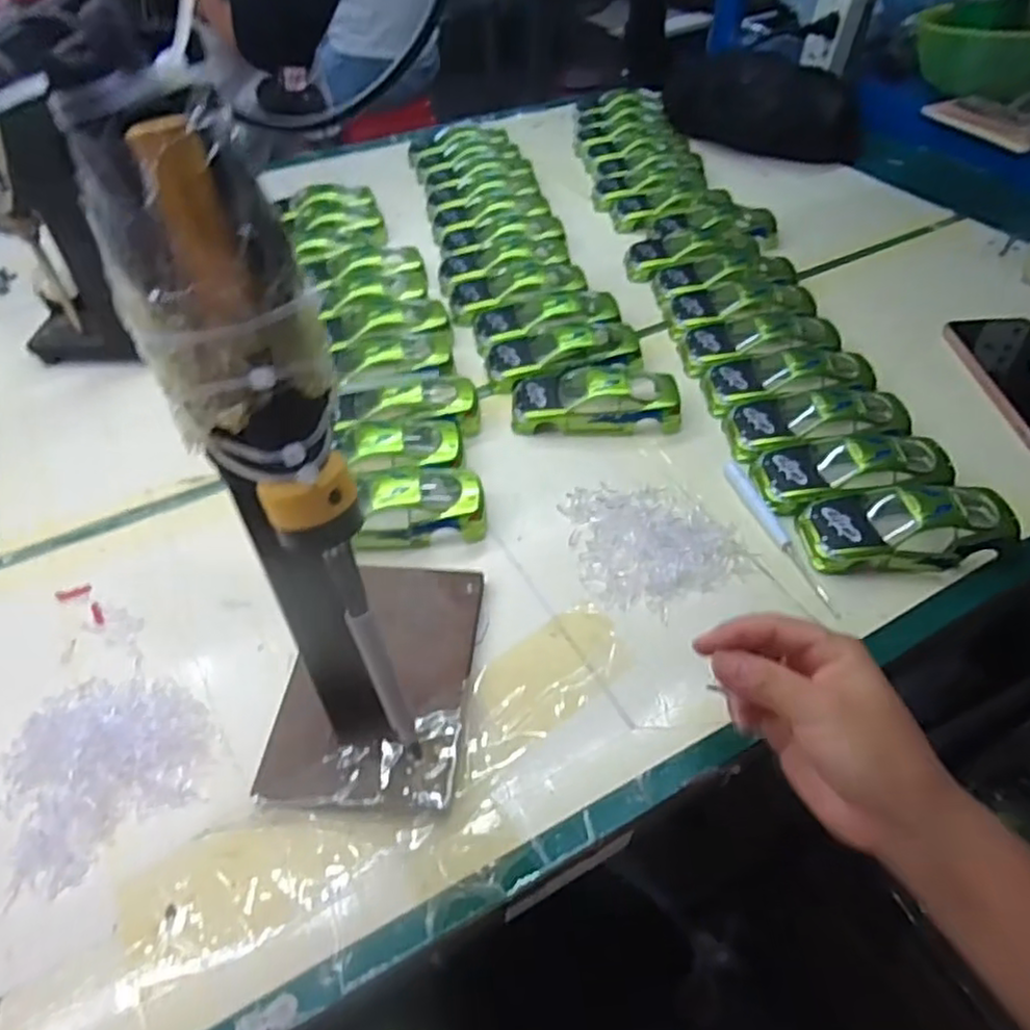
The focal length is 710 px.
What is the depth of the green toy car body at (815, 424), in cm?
52.1
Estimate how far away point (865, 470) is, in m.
0.474
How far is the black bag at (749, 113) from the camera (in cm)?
84.4
